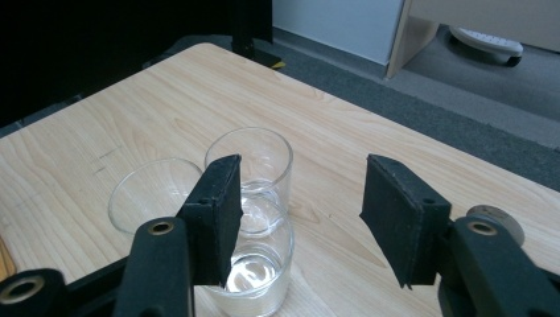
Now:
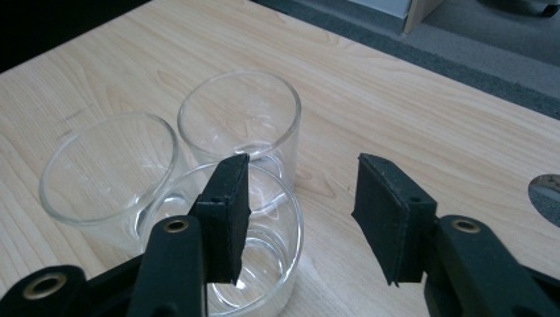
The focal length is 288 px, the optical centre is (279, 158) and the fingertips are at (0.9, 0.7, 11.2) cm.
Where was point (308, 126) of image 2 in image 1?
[298, 166]
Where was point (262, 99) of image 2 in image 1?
[263, 144]
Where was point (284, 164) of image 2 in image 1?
[280, 197]
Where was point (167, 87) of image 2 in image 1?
[183, 133]
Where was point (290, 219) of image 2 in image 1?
[285, 233]
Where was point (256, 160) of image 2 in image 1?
[259, 193]
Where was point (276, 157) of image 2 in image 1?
[274, 192]
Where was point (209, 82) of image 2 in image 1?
[227, 135]
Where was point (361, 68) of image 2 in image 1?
[341, 119]
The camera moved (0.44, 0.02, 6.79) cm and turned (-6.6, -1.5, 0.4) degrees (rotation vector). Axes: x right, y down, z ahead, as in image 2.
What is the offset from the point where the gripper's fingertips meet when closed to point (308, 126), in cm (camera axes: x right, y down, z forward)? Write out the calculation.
Match in image 1: (298, 166)
Lens distortion: small
Corrected for the turn = (298, 166) rotated by (6.6, 1.5, -0.4) degrees = (306, 133)
Disparity in y = 133 - 126 = 7 px, too small to triangulate
Depth ≈ 27.0 cm
Right of the camera = (x - centre x) · depth / focal length = (308 - 279) · 27.0 / 288 = 2.7 cm
Down from the camera = (y - centre y) · depth / focal length = (126 - 158) · 27.0 / 288 = -3.0 cm
Offset = (right, down, depth) - fingertips = (2.7, -3.0, 27.0) - (0.9, 0.7, 11.2) = (1.8, -3.7, 15.8) cm
Would closing now pinch that exact spot? no
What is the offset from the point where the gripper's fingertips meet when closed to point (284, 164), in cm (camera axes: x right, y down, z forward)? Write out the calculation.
Match in image 1: (280, 197)
Lens distortion: small
Corrected for the turn = (280, 197) rotated by (6.6, 1.5, -0.4) degrees = (288, 164)
Disparity in x = 288 - 284 = 4 px, too small to triangulate
Depth ≈ 17.7 cm
Right of the camera = (x - centre x) · depth / focal length = (284 - 279) · 17.7 / 288 = 0.3 cm
Down from the camera = (y - centre y) · depth / focal length = (164 - 158) · 17.7 / 288 = 0.4 cm
Offset = (right, down, depth) - fingertips = (0.3, 0.4, 17.7) - (0.9, 0.7, 11.2) = (-0.6, -0.3, 6.5) cm
Would closing now pinch that exact spot? no
